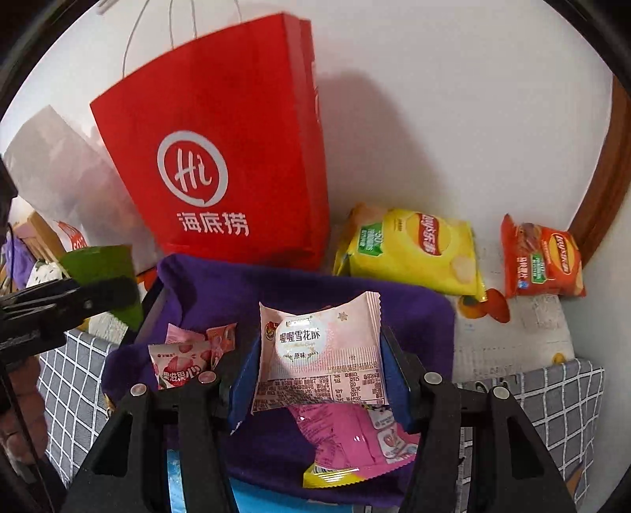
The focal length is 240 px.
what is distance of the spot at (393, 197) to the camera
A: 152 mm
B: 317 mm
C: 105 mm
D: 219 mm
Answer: B
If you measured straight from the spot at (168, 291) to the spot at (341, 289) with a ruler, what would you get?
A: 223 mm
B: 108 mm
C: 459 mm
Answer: A
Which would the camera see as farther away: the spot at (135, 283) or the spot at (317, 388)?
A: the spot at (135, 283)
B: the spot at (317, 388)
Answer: A
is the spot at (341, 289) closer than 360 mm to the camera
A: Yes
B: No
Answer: A
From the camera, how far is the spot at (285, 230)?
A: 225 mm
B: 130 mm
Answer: A
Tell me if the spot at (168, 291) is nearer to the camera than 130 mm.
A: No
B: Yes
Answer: A
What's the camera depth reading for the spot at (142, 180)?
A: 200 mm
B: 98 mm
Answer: A
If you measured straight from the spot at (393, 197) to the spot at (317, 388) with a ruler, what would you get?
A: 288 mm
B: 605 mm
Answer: A
